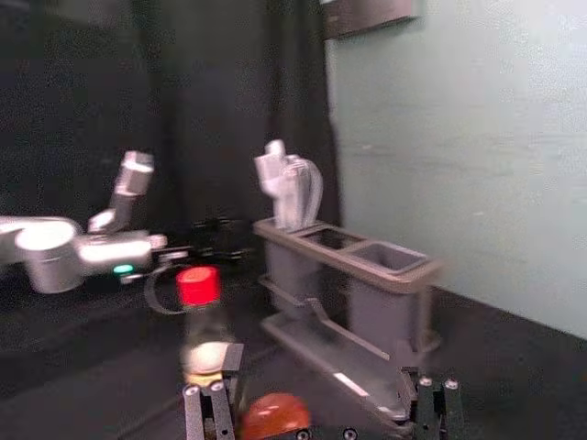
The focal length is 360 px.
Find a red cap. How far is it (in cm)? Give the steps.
Pixel: (198, 283)
Edges: (178, 287), (218, 284)
Size in pixels = sqrt((218 - 178)**2 + (287 - 284)**2) = 40 px
Physical size ~ 3.4 cm
Distance from the camera = focal length * physical size / size in pixels = 360 * 3.4 / 40 = 30.6 cm
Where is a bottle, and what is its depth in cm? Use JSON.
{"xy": [208, 336], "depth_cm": 32.4}
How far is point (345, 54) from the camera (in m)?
1.026
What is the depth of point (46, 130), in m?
0.800
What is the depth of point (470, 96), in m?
0.794
